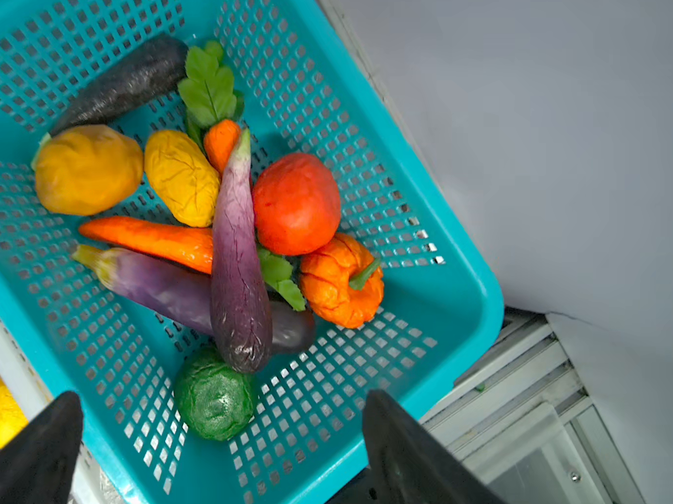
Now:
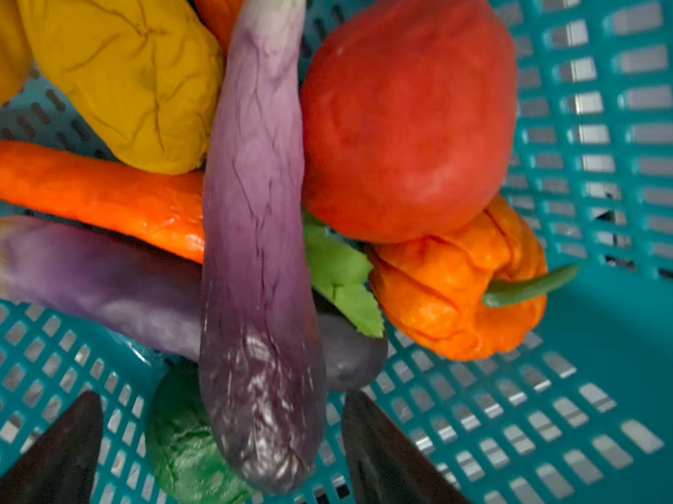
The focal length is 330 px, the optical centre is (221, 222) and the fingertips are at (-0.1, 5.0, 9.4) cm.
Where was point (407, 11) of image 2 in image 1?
[286, 160]
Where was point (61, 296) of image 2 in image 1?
[138, 288]
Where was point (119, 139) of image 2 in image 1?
[179, 206]
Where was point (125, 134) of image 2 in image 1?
[182, 204]
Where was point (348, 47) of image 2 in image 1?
[266, 173]
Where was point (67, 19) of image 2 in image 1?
[166, 164]
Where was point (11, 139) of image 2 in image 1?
[121, 215]
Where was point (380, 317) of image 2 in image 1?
[302, 299]
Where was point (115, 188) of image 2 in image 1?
[171, 233]
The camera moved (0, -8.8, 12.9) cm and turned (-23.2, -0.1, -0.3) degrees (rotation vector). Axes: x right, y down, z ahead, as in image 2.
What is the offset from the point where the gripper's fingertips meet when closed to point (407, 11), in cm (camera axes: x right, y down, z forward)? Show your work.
Match in image 1: (286, 160)
Lens distortion: small
Corrected for the turn = (286, 160) rotated by (23.2, 0.1, 0.3) degrees = (299, 1)
Shift in x = 299 - 407 = -108 px
Pixels from centre = 299 - 221 = 78 px
Depth = (focal length × move right - pixels from centre × move ahead) / shift = (330 × 0 - 78 × 12.9) / (-108) = (0 - 1006.2) / (-108) = -1006.2 / (-108) = 9.3 cm
Right of the camera ≈ 5.3 cm
Down from the camera ≈ -5.6 cm
From the fingertips = (right, down, depth) - fingertips = (5.3, -5.6, 9.3) - (-0.1, 5.0, 9.4) = (5.4, -10.6, -0.1) cm
Between the fingers? no
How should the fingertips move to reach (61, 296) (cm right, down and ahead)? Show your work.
Match in image 1: (138, 288)
Lens distortion: small
Corrected for the turn = (138, 288) rotated by (23.2, 0.1, 0.3) degrees = (138, 152)
Shift in y = 152 - 296 = -144 px
Pixels from centre = 152 - 222 = -70 px
Depth = (focal length × move down - pixels from centre × move ahead) / shift = (330 × (-8.8) - (-70) × 12.9) / (-144) = (-2904 - (-903)) / (-144) = -2001 / (-144) = 13.9 cm
Right of the camera ≈ -6.8 cm
Down from the camera ≈ 2.9 cm
From the fingertips = (right, down, depth) - fingertips = (-6.8, 2.9, 13.9) - (-0.1, 5.0, 9.4) = (-6.7, -2.1, 4.5) cm
Between the fingers? no
